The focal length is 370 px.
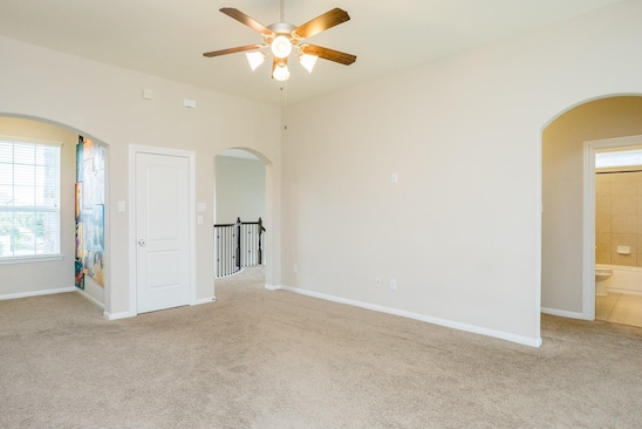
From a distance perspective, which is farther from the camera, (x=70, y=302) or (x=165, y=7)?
(x=70, y=302)

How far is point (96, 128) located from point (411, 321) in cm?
455

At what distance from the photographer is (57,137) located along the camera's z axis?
6159 millimetres

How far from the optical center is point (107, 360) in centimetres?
337

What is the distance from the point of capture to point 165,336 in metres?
4.02

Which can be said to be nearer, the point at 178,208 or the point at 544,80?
the point at 544,80

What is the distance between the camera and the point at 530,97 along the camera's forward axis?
3.87 m

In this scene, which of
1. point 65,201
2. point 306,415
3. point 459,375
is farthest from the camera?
point 65,201

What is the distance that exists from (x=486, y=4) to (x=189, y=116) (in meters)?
3.94

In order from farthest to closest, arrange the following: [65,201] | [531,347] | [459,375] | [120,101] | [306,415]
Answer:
1. [65,201]
2. [120,101]
3. [531,347]
4. [459,375]
5. [306,415]

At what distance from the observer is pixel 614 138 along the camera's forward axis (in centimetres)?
468

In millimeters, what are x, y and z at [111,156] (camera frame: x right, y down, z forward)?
(-2641, -729, 4637)

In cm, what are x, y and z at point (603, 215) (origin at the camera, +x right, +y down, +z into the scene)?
(529, 2, 714)

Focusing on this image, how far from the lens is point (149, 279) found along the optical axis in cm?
500

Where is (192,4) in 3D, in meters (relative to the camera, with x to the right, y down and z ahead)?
(-1.13, -1.85, 3.27)

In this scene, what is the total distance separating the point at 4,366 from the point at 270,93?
455 centimetres

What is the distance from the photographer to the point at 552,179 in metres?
5.07

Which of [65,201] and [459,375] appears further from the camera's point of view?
[65,201]

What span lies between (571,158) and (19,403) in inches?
246

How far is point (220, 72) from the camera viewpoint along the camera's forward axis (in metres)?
4.83

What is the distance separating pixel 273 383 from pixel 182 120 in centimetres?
391

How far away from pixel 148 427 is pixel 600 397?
319 cm

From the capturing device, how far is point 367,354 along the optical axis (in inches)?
141
